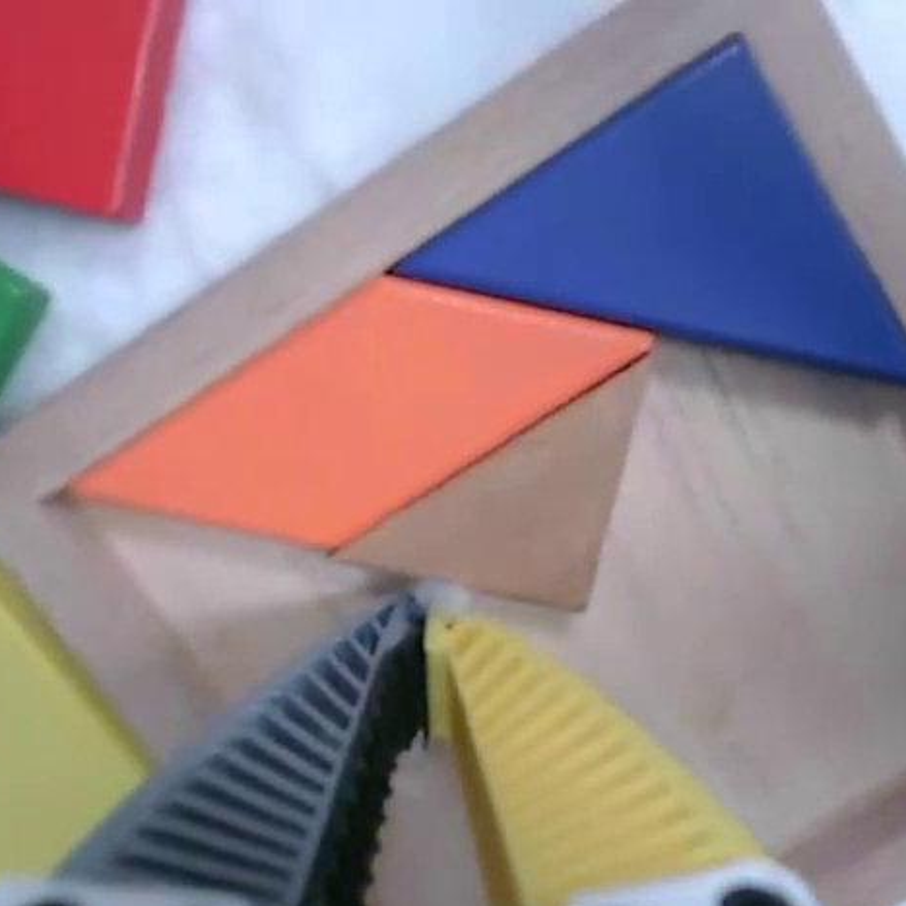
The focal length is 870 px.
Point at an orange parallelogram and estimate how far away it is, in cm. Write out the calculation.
Position in the image: (361, 416)
Edge pixels: (304, 326), (415, 500)
Size in the image = √((415 − 304)² + (500 − 326)²) = 206 px
Actual size ≈ 2.6 cm
Depth = focal length × actual size ÷ size in the image = 870 × 2.6 ÷ 206 = 11.0 cm
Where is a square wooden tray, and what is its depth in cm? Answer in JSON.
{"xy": [825, 643], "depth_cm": 12.5}
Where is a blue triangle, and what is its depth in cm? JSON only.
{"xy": [689, 216], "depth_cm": 10.7}
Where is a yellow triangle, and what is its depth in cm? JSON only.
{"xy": [32, 745], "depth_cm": 11.6}
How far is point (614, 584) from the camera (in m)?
0.122
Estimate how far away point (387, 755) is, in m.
0.104
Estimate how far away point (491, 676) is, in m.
0.109
